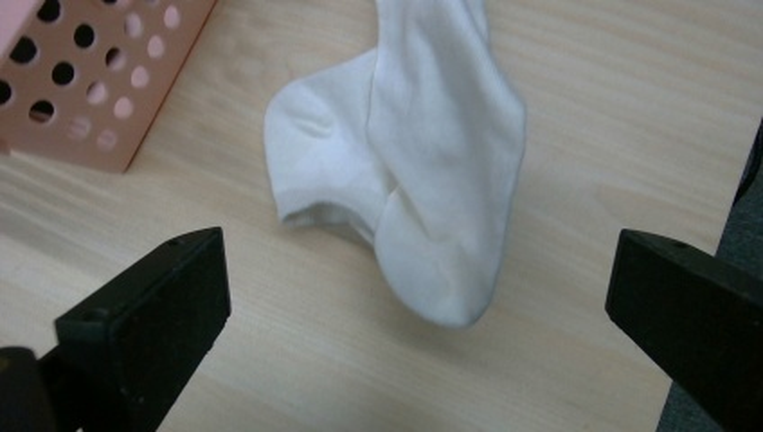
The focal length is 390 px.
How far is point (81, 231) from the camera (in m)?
0.183
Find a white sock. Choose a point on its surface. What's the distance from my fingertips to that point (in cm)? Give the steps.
Where the fingertips would meet: pixel (411, 238), depth ~ 11.2 cm
White sock: pixel (423, 171), depth ~ 17.9 cm
Ahead = object depth - fingertip depth = 17.9 - 11.2 = 6.7 cm
Right of the fingertips ~ 1.1 cm
Down from the fingertips ~ -2.7 cm
Total distance = sqrt(ahead**2 + right**2 + down**2) = sqrt(6.7**2 + 1.1**2 + (-2.7)**2) = 7.3 cm
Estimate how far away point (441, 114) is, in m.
0.180
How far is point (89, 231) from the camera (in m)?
0.183
